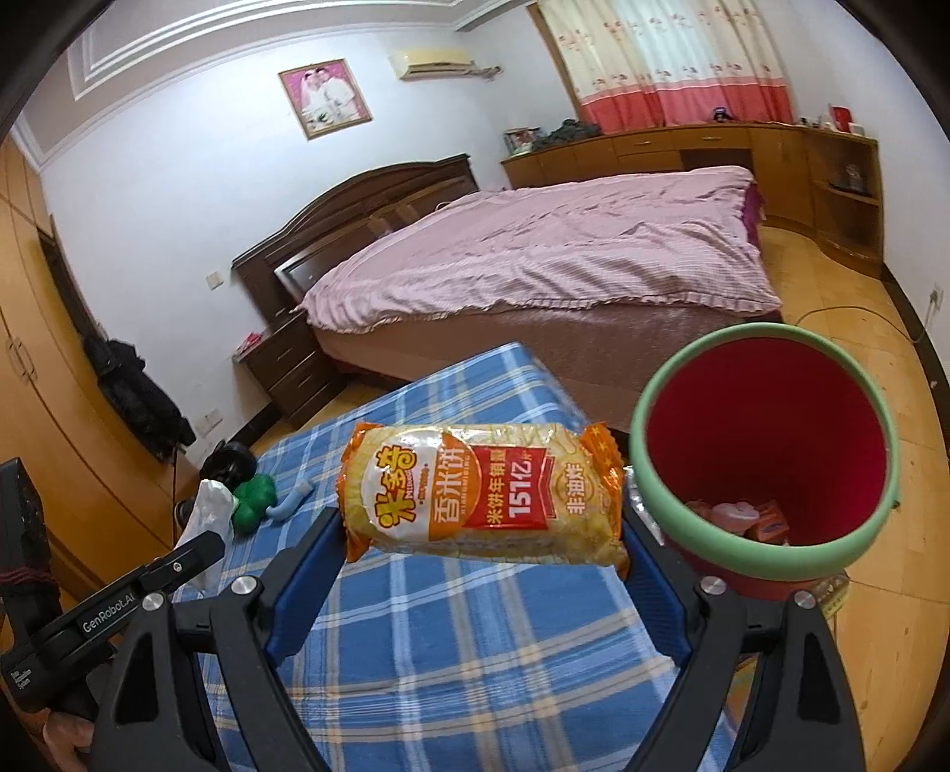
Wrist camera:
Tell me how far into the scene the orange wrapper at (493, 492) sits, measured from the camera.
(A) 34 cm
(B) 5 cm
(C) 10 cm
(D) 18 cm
(C)
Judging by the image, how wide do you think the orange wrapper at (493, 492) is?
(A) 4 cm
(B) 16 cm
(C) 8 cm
(A)
